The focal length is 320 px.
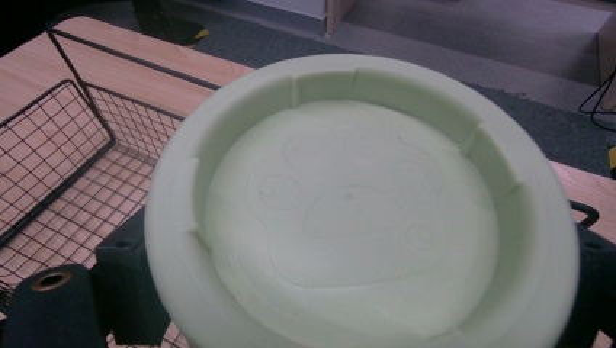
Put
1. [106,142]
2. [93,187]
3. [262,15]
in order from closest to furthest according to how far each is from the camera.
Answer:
[93,187] → [106,142] → [262,15]

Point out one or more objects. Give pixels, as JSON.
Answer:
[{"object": "black wire basket", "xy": [51, 145]}, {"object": "round pale green lid", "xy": [356, 210]}]

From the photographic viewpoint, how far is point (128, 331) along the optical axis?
63mm

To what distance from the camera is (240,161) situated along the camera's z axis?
79 millimetres

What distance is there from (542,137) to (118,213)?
134.1 centimetres

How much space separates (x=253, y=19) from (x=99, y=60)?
128.7cm

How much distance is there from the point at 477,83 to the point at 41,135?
140.7cm

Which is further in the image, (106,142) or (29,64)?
(29,64)

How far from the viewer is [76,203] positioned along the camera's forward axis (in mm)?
278

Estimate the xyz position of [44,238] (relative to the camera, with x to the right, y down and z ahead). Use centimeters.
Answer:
(-21.8, 5.4, 26.0)

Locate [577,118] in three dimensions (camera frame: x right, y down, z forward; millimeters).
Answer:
(1018, -210, 1182)

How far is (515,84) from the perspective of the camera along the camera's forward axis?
128.4cm

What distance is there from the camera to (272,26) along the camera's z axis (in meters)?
1.493

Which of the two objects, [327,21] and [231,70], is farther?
[327,21]

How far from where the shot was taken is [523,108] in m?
1.213

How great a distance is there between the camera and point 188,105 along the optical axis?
350 millimetres

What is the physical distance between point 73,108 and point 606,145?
4.981ft

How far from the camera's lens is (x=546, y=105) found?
1.221 meters
